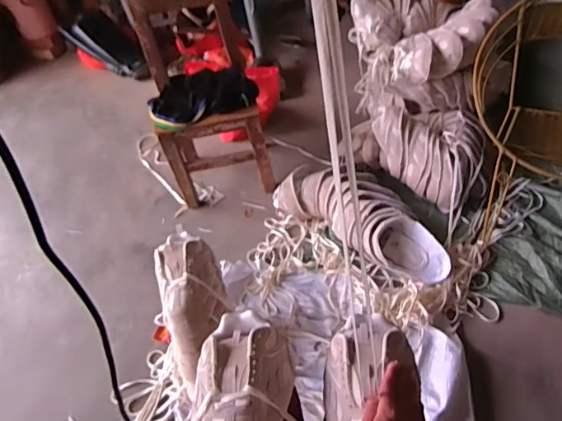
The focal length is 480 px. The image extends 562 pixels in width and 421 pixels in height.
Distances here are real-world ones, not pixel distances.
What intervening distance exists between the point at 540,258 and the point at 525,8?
0.763m

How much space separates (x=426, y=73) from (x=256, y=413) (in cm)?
122.1

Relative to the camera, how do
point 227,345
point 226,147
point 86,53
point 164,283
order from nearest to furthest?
point 227,345, point 164,283, point 226,147, point 86,53

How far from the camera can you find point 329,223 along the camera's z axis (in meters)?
1.551

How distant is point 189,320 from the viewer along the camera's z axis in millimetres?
1138

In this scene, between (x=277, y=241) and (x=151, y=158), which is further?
(x=151, y=158)

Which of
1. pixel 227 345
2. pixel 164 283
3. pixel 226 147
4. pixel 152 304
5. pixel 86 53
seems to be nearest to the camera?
pixel 227 345

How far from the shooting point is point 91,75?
262.2 cm

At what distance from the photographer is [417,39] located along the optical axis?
1562 mm

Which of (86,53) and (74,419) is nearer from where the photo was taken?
(74,419)

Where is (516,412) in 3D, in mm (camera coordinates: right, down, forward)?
(551, 475, 1040)

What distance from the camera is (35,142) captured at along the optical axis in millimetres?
2172

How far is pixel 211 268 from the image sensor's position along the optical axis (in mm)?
1237

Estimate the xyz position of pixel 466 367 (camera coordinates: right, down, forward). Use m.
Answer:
(0.455, 0.386, 1.106)

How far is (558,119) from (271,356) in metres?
1.291

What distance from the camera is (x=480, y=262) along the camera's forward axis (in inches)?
54.43

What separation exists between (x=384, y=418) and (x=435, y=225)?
104.7 centimetres

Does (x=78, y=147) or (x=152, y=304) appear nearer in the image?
(x=152, y=304)

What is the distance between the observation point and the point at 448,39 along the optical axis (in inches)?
58.30

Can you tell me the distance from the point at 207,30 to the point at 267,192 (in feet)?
3.735

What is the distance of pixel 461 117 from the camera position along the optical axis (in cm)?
171.2

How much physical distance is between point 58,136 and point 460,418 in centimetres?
194.3

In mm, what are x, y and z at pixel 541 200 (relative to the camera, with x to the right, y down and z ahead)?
(938, -35, 1592)
